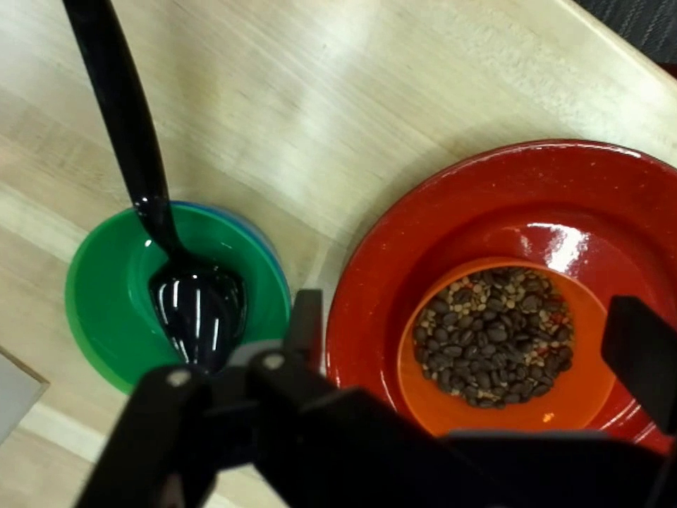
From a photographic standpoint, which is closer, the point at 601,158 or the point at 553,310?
the point at 601,158

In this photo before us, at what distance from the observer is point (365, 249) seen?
296 millimetres

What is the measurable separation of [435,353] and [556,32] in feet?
0.648

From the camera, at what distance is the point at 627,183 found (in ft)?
0.906

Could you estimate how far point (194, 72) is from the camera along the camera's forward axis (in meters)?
0.299

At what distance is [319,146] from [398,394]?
0.524ft

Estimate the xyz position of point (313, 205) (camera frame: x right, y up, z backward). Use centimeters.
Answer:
(-1.5, 2.9, -31.6)

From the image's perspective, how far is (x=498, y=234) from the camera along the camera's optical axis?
0.307m

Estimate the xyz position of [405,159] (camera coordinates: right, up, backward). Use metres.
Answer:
(0.040, 0.056, -0.303)

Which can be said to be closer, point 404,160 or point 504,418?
point 404,160

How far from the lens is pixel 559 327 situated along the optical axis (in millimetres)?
309

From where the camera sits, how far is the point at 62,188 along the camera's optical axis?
327 mm

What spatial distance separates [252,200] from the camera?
0.319 meters

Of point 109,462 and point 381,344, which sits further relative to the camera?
point 381,344

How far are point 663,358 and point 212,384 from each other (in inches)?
4.29

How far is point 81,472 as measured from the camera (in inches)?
15.40

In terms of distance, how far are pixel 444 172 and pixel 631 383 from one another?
6.31 inches
